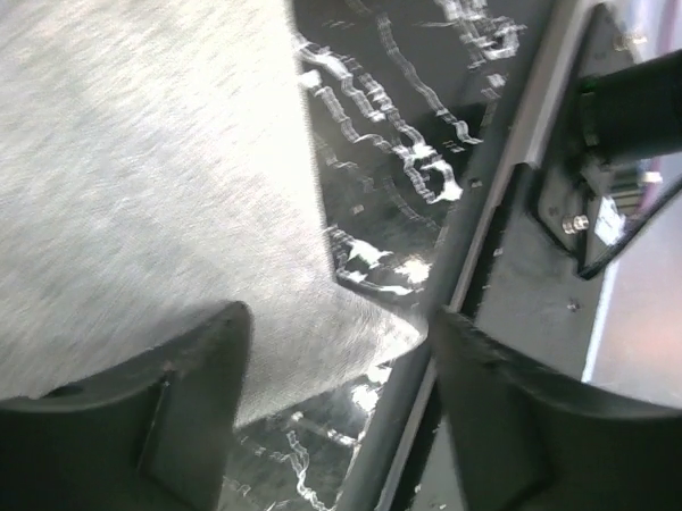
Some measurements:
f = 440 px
Query: Which of the surface at (601, 453) and the surface at (283, 212) is at the front, depth-wise?
Result: The surface at (601, 453).
Query: Which has more distance from the camera: the surface at (398, 264) or the surface at (176, 14)?
Result: The surface at (398, 264).
Query: Pick the nearer of the surface at (147, 308) and the surface at (355, 478).
Result: The surface at (147, 308).
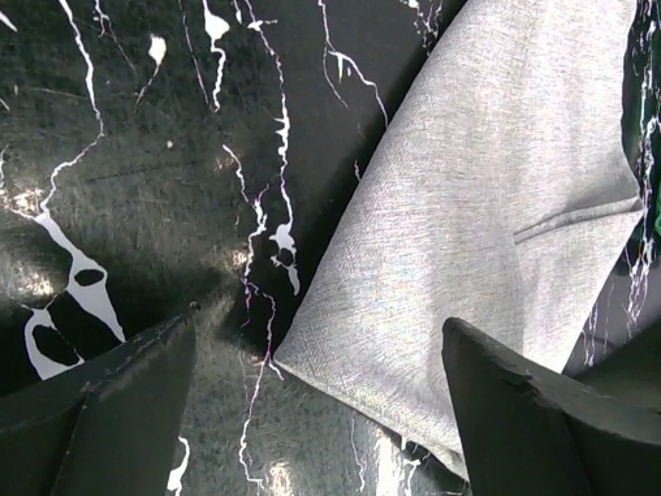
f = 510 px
Query: Which of the surface at (298, 302) and the surface at (145, 258) is at the front, depth-wise?
Result: The surface at (145, 258).
Query: Which has more distance from the camera: the surface at (457, 487) or the surface at (230, 11)?
Result: The surface at (457, 487).
Query: Pick the nearer of the surface at (335, 468) and the surface at (154, 290).
Result: The surface at (154, 290).
